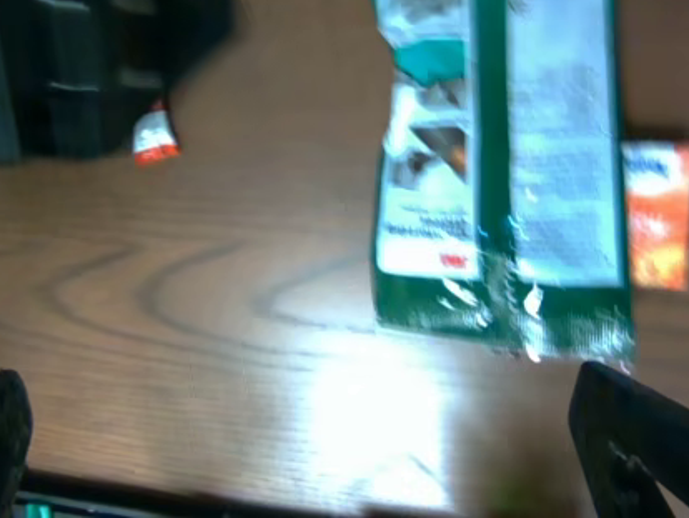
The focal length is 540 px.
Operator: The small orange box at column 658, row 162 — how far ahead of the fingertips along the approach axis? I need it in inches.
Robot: 7.6
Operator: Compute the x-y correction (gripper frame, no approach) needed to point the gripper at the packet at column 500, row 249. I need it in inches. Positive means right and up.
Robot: (4.5, -2.6)
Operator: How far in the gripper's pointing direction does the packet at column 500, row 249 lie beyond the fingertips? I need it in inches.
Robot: 7.4
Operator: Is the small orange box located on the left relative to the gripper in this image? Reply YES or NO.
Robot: NO
